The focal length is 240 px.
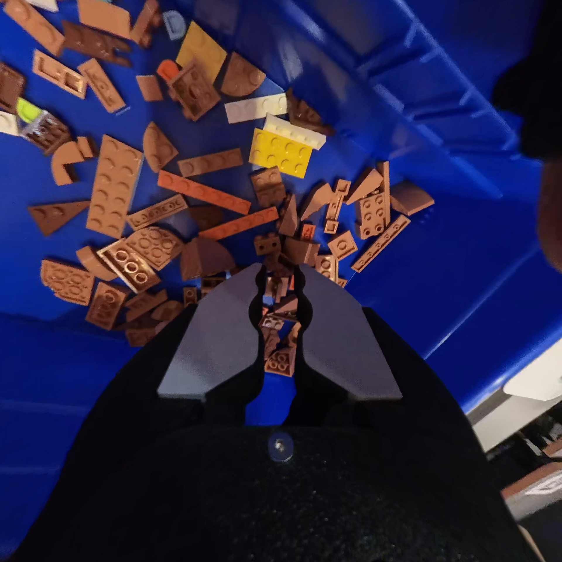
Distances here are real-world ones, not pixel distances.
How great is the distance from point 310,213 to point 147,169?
9.1 centimetres

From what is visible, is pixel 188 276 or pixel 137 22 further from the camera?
pixel 188 276

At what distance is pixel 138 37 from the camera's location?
94mm

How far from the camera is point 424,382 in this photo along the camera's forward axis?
0.068 metres

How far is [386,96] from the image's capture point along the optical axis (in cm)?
8.5

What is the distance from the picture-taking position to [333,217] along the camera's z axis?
15.5 cm

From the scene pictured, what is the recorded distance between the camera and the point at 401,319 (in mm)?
140

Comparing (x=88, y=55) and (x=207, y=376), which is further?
(x=88, y=55)

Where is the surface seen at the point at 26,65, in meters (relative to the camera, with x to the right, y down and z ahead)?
(-0.104, -0.088, 0.096)

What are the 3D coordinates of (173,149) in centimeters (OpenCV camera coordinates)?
(-5.4, -6.6, 11.8)

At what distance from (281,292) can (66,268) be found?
130mm

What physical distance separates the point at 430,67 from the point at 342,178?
8.0 centimetres

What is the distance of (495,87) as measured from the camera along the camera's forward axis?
0.194 feet

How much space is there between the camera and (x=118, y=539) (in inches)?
1.50

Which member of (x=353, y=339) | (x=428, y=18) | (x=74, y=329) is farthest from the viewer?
(x=74, y=329)

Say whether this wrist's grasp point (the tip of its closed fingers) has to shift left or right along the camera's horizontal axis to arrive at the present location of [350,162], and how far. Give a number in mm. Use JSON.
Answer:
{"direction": "right", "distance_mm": 41}

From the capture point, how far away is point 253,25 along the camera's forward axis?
0.083 metres

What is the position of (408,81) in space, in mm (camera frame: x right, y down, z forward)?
(40, -62, 74)

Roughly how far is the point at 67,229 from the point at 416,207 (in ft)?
0.644

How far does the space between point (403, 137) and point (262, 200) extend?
0.074 meters

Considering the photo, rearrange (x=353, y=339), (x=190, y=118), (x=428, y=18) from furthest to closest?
(x=190, y=118)
(x=353, y=339)
(x=428, y=18)

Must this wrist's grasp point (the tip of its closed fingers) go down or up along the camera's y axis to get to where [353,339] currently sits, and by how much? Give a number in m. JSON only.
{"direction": "down", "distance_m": 0.028}

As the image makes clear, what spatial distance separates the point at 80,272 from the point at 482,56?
191 millimetres

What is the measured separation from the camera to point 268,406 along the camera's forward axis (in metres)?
0.193

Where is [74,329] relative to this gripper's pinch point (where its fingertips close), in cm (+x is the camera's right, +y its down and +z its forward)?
(-13.8, 4.1, 1.4)

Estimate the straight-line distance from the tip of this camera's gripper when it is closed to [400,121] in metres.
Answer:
0.089

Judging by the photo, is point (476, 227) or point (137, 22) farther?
point (476, 227)
